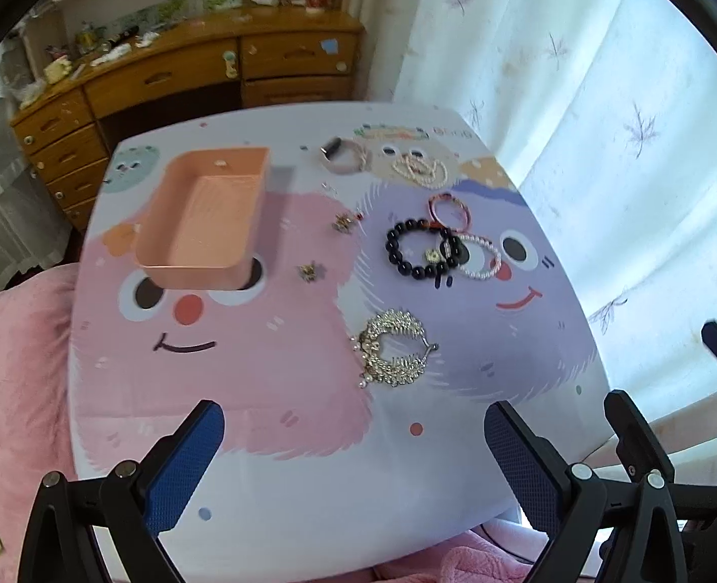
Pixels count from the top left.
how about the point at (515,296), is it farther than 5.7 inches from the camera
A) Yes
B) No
A
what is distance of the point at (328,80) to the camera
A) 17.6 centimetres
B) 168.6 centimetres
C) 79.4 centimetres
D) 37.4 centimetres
C
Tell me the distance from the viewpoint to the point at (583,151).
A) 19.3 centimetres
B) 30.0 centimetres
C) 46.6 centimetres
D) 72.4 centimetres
B
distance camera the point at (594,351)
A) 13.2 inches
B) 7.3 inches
A
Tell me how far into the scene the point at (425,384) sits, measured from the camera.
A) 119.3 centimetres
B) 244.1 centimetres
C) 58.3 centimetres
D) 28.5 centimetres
D
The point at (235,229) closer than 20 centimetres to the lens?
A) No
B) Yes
A
